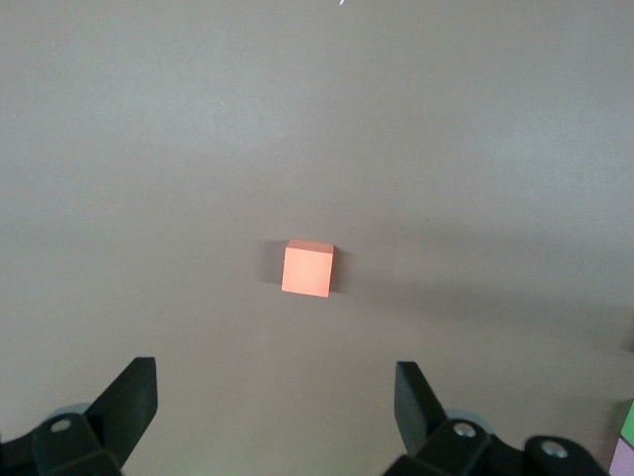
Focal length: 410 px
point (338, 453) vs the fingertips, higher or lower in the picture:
lower
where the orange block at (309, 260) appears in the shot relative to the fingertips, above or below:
above
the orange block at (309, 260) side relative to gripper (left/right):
right
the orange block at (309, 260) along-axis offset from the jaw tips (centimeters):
36
